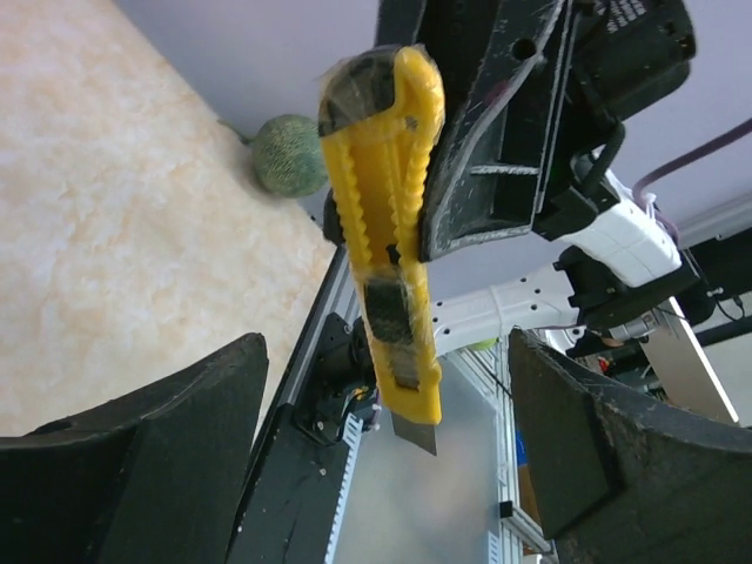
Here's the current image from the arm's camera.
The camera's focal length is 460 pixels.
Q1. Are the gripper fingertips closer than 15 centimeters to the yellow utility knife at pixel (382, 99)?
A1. Yes

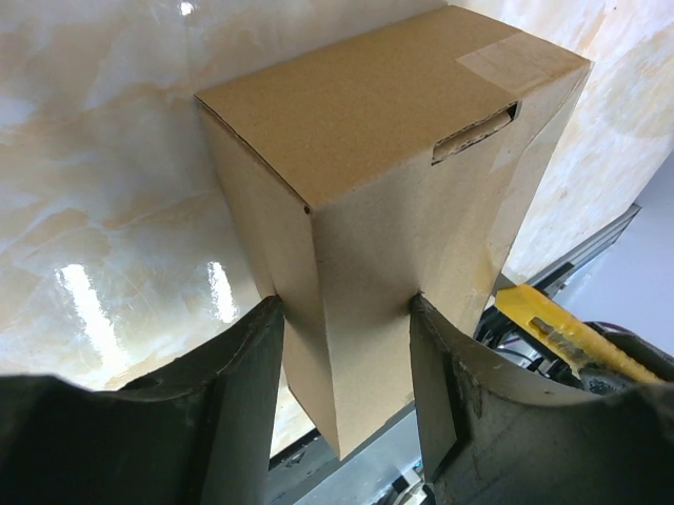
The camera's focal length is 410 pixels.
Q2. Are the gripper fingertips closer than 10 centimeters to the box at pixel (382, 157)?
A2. Yes

